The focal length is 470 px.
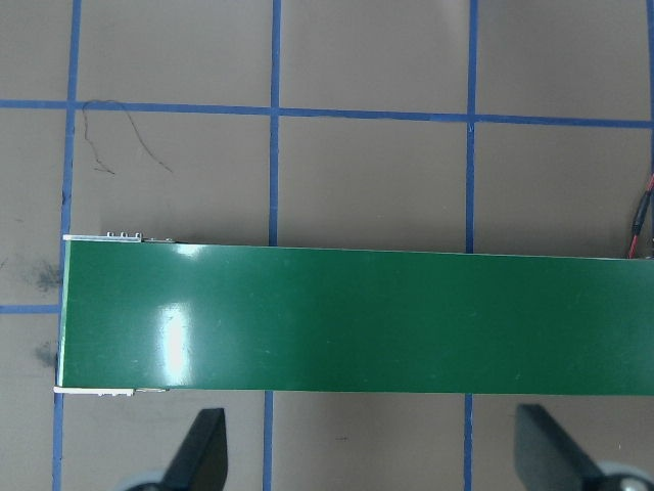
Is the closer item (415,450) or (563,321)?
(563,321)

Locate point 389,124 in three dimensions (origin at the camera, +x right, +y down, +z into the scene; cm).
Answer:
(7.0, -14.6, 58.5)

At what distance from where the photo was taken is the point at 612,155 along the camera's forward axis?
1.967 ft

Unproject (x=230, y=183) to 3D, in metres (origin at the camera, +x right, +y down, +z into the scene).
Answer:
(-0.124, -0.071, 0.570)

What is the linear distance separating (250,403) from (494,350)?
28.4cm

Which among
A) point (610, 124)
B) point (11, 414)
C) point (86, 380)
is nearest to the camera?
point (86, 380)

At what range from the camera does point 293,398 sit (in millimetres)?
560

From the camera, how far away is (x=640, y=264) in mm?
510

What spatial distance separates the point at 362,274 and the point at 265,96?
0.252 m

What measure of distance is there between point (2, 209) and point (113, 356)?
9.29 inches

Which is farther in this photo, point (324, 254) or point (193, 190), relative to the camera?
point (193, 190)

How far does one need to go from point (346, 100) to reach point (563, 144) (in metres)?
0.279

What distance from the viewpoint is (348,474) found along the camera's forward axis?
0.559 metres

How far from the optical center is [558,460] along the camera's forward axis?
117mm

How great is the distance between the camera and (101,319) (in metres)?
0.484

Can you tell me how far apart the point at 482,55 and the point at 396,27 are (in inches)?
4.50

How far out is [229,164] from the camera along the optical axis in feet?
1.874

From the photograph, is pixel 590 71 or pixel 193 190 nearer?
pixel 193 190

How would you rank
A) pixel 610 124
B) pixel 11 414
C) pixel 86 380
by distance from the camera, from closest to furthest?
pixel 86 380
pixel 11 414
pixel 610 124

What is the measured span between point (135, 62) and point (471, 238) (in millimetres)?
462

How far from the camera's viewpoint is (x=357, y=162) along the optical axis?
580 millimetres

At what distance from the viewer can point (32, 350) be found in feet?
1.790

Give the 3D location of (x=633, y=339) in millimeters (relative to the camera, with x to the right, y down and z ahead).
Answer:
(323, 104, 507)
